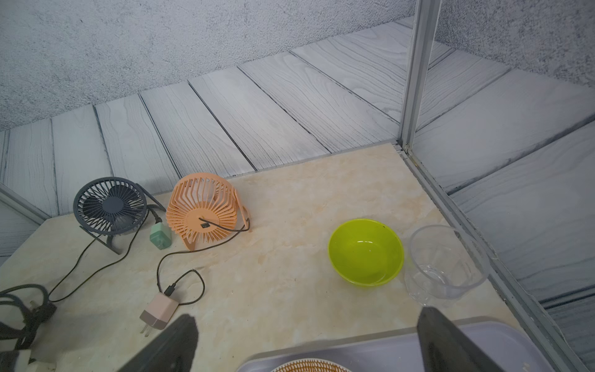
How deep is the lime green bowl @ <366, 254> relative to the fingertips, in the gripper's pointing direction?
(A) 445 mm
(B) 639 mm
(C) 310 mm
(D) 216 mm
(D)
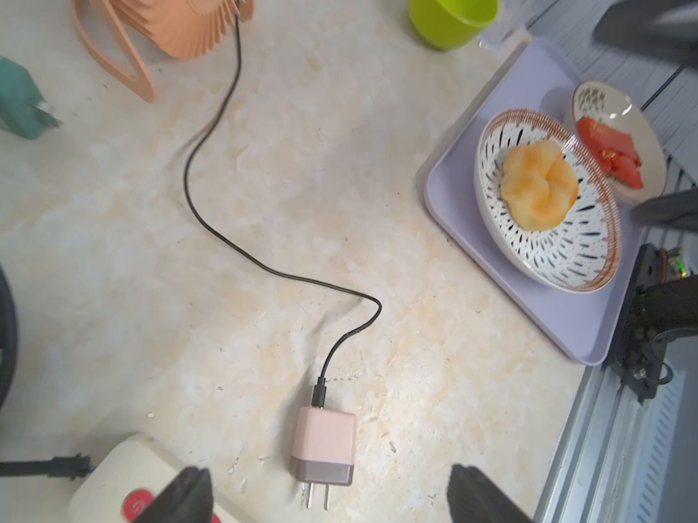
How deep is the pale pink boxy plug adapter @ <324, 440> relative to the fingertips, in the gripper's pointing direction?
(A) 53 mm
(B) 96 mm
(B)
